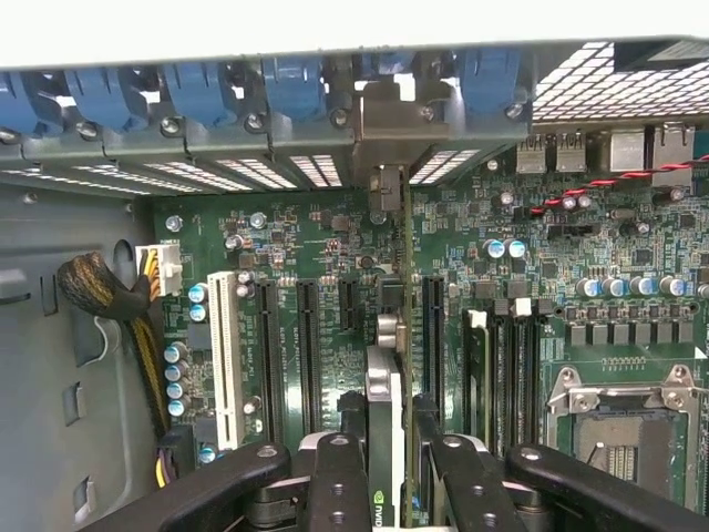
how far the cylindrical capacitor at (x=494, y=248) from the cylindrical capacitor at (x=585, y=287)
Around 1.9in.
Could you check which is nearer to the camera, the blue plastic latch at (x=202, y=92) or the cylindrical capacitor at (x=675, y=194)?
The blue plastic latch.
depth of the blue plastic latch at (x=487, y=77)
Around 3.5in.
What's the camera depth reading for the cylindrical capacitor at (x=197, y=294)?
Around 8.3in.
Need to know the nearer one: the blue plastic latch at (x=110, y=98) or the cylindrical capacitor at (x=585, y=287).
The blue plastic latch.
